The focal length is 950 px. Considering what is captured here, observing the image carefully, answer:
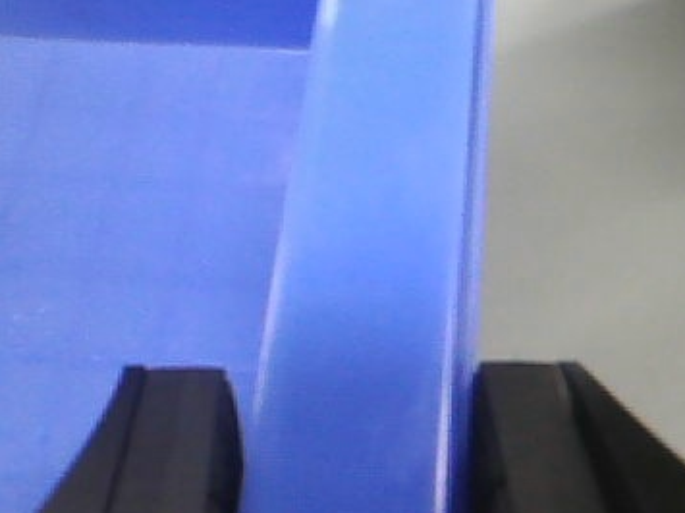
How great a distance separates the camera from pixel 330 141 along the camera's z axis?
0.116 meters

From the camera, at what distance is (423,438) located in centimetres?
10.7

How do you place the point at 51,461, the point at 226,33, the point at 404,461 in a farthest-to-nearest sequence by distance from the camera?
1. the point at 226,33
2. the point at 51,461
3. the point at 404,461

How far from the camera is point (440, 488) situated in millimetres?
105

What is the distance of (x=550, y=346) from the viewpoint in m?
1.098

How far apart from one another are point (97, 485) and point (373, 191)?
0.145ft

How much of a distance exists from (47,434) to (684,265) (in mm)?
953

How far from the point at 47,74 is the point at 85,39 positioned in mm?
18

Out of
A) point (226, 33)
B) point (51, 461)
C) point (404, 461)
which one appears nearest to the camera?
point (404, 461)

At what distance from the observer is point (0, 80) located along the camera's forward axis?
328 millimetres

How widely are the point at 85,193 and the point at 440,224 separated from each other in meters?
0.211

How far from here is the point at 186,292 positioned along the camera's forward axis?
0.949 ft

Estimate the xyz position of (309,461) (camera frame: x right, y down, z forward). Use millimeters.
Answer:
(-4, 22, 107)

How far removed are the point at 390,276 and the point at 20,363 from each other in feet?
0.661

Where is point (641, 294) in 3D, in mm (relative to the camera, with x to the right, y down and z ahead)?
(340, 42, 1099)

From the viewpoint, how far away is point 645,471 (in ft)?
0.290

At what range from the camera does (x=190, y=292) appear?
289mm

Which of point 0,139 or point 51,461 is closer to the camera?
point 51,461

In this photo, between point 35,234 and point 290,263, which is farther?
point 35,234

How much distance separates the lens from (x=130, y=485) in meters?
0.091

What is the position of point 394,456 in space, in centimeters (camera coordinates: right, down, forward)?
(0.6, 2.2, 10.7)

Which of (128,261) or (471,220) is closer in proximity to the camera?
(471,220)

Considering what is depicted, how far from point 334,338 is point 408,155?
2.4 centimetres
